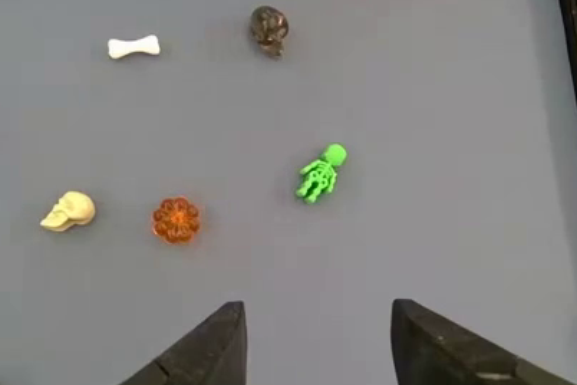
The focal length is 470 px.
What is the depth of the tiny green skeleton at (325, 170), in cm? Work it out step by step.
Actual span ≈ 3.6 cm
Opposite edges: (300, 196), (346, 151)
Apparent span = √((346 - 300)² + (196 - 151)²) = 64 px
Depth = focal length × actual span / apparent span = 470 × 3.6 / 64 = 26.4 cm
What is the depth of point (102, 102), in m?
0.231
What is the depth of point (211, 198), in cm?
24.2
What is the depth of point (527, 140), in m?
0.292
